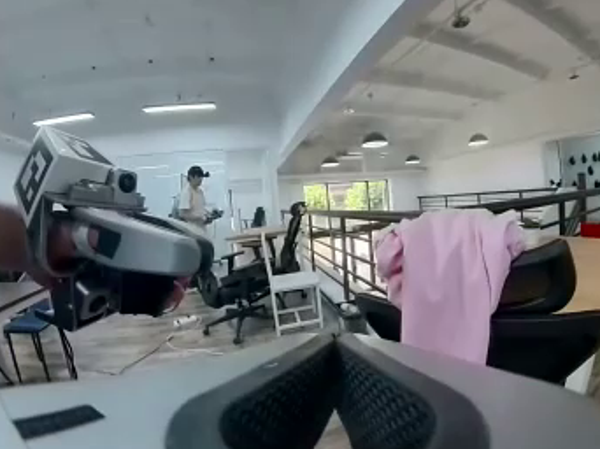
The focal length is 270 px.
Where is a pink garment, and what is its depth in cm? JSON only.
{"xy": [444, 263], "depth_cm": 30.1}
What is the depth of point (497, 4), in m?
3.007
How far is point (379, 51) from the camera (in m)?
1.785
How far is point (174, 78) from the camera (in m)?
4.472
